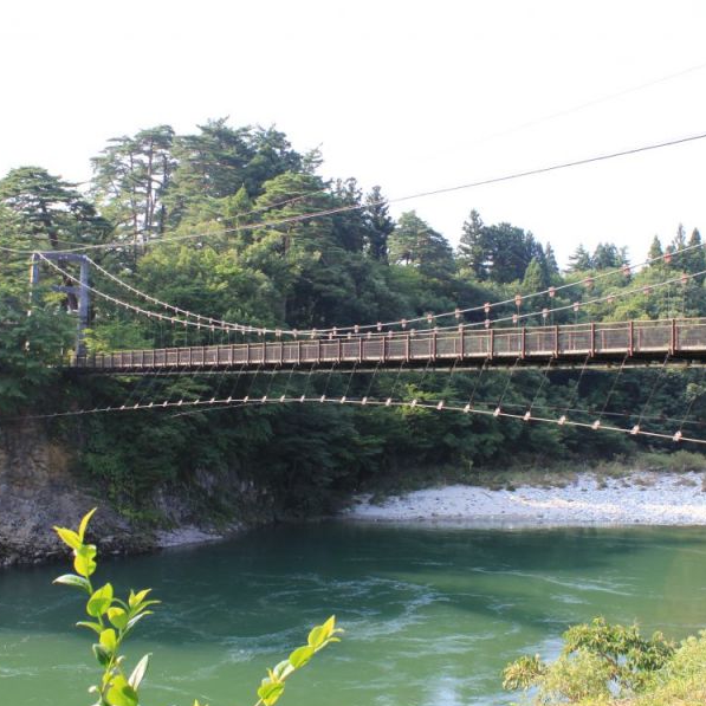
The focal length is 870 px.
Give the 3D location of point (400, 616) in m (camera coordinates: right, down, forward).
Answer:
(1.00, 5.59, 18.43)

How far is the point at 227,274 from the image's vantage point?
33.8 metres

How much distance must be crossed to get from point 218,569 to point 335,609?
510cm

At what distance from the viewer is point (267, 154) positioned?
169 ft

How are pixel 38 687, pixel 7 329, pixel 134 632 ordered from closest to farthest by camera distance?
pixel 38 687, pixel 134 632, pixel 7 329

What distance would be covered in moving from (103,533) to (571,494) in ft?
66.3

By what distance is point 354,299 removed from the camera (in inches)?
1615

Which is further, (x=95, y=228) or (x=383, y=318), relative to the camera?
(x=383, y=318)

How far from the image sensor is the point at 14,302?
2500cm

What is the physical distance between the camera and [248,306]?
108 ft

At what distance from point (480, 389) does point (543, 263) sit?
3015 centimetres

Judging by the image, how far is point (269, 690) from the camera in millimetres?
2071

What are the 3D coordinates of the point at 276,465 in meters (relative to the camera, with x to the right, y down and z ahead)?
(-2.86, 4.18, 32.38)

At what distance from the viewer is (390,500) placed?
116 feet

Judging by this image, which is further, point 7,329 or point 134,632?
point 7,329

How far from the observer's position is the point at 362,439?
1360 inches

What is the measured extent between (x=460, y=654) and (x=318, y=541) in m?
12.5

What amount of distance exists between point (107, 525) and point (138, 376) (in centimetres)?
507

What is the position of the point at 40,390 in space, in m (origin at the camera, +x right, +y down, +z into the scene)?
(-9.43, 1.14, 26.39)

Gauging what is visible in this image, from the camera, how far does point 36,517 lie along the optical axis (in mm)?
23988

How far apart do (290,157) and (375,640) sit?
41.5 m

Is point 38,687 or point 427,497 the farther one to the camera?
point 427,497

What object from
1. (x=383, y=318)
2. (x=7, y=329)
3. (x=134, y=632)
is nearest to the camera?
(x=134, y=632)
